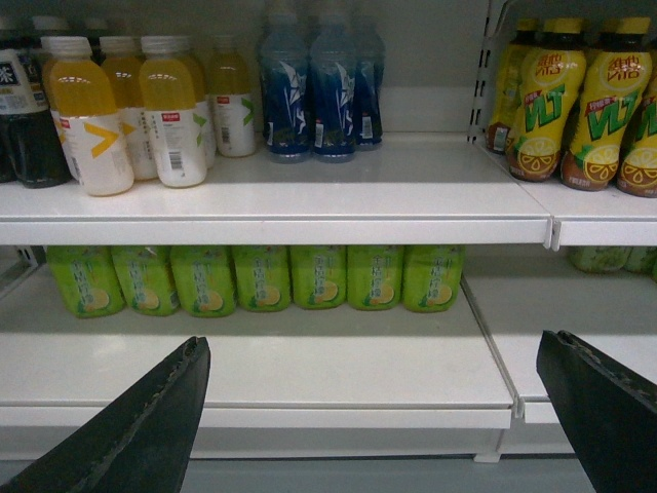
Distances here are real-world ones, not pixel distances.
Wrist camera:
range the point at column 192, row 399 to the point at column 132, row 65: 22.4 inches.
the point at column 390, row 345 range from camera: 26.2 inches.
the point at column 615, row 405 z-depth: 3.0 inches.
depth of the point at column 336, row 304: 29.2 inches.
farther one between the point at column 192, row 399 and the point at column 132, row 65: The point at column 132, row 65.
